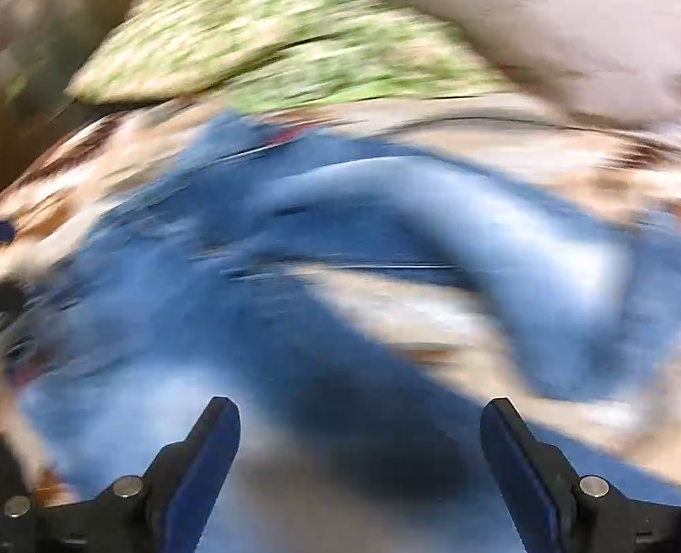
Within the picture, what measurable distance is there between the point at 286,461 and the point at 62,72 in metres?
1.120

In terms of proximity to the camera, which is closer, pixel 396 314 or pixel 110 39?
pixel 396 314

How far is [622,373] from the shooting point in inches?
7.32

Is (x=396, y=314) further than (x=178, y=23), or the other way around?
(x=178, y=23)

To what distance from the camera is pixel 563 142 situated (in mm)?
349

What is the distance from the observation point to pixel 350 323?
244 mm

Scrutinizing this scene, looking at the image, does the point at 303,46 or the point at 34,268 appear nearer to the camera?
the point at 34,268

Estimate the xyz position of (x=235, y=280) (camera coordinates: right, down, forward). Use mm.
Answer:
(-70, 3, 271)

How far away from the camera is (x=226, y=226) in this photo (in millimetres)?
308

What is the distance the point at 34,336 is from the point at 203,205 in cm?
18.6

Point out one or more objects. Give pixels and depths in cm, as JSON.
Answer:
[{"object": "jeans", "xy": [270, 332], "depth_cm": 24.5}]

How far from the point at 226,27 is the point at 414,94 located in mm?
267

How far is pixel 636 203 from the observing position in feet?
0.930

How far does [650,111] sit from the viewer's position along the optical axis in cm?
32.9

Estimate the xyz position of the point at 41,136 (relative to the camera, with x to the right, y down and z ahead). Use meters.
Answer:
(-0.771, -0.365, 0.819)

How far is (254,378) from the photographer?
228mm

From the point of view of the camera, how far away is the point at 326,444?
0.201 meters

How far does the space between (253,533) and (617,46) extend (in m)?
0.510
